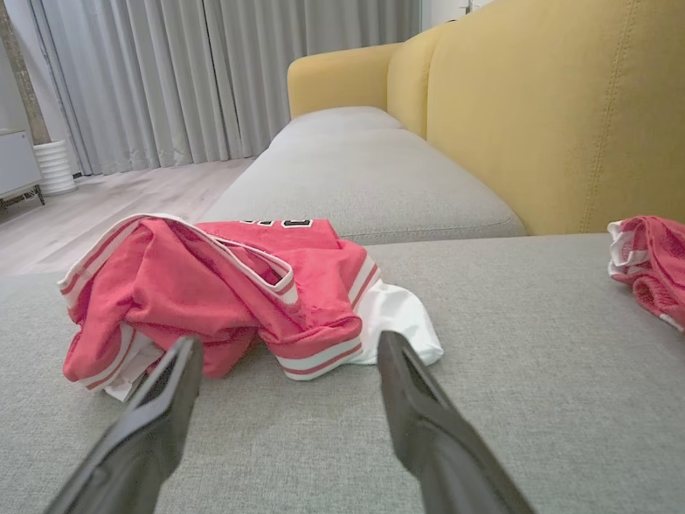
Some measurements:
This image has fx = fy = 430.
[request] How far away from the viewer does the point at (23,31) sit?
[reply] About 333.5 cm
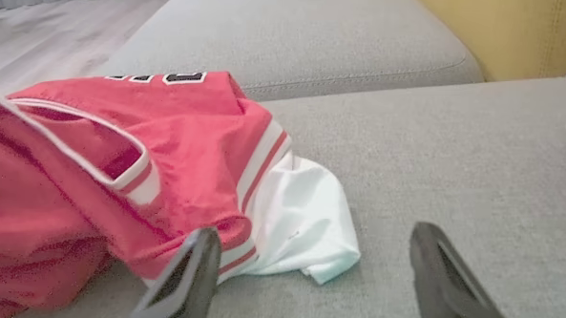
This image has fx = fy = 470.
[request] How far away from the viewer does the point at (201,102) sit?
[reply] About 30.3 cm
